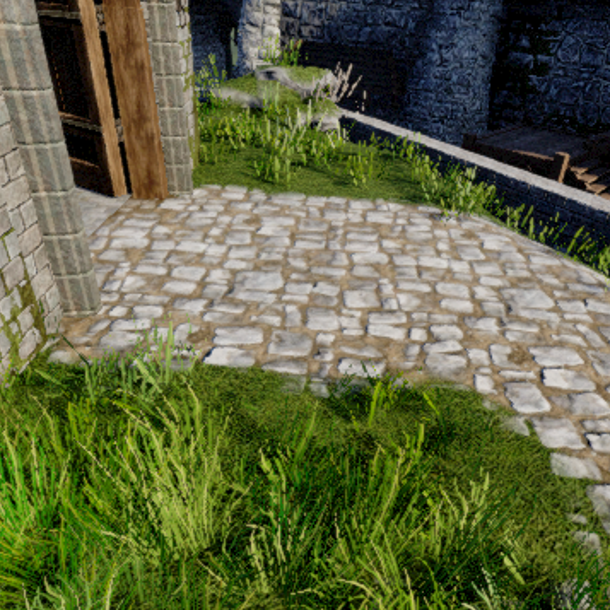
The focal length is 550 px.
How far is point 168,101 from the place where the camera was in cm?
745

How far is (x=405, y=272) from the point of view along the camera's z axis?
238 inches

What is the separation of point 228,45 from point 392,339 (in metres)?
34.2

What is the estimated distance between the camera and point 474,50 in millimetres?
20045

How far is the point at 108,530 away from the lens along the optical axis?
2.76 meters

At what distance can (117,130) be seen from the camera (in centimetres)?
743

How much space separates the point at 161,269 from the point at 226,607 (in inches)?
158

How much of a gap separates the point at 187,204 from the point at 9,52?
369cm

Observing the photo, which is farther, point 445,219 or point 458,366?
point 445,219

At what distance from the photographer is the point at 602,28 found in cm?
1897

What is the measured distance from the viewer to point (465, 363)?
14.9ft

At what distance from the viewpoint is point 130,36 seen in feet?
22.8

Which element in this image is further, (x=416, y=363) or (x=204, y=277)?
(x=204, y=277)

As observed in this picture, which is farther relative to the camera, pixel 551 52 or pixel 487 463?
pixel 551 52

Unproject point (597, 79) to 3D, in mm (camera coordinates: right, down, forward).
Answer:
(10020, -7510, 19469)

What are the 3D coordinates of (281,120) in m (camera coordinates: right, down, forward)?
(-0.47, -3.82, 12.32)

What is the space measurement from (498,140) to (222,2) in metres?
17.9

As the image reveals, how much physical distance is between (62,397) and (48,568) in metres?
1.50

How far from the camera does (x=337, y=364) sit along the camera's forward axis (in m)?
4.51

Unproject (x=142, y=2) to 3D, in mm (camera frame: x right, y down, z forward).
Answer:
(-1857, -3426, 6924)

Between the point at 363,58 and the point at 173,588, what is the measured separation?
2271 cm

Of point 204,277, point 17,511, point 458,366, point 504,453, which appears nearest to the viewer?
point 17,511

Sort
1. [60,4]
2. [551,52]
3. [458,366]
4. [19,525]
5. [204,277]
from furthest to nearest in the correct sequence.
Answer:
[551,52] → [60,4] → [204,277] → [458,366] → [19,525]
